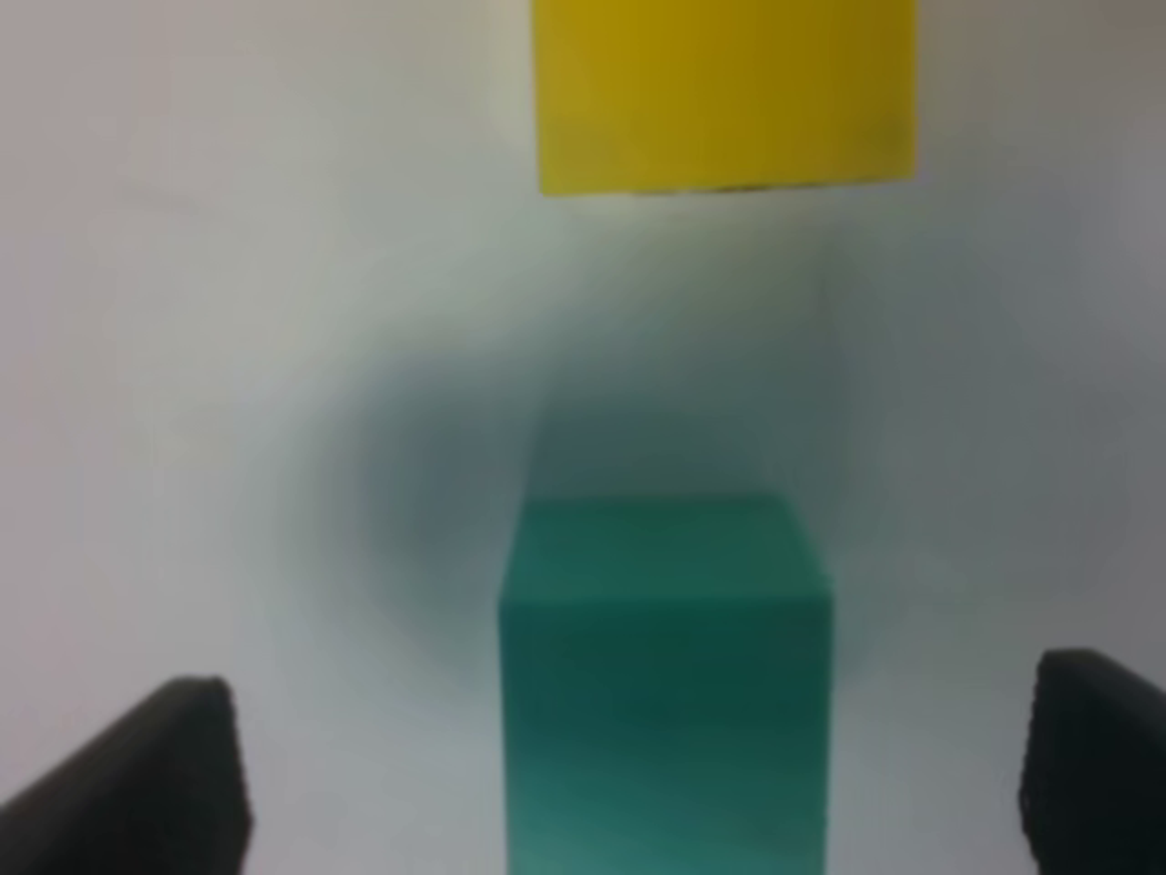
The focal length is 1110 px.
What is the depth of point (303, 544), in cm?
16.6
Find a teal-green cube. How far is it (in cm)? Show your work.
Pixel: (665, 624)
Edges: (503, 686), (829, 686)
Size in pixels = 829 - 503 = 326 px
Actual size: about 3.9 cm
Depth = focal length * actual size / size in pixels = 1110 * 3.9 / 326 = 13.3 cm
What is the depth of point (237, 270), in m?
0.158
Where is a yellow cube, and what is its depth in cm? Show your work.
Pixel: (665, 95)
Edges: (538, 97), (913, 97)
Size in pixels = 913 - 538 = 375 px
Actual size: about 3.9 cm
Depth = focal length * actual size / size in pixels = 1110 * 3.9 / 375 = 11.5 cm
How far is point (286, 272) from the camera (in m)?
0.158
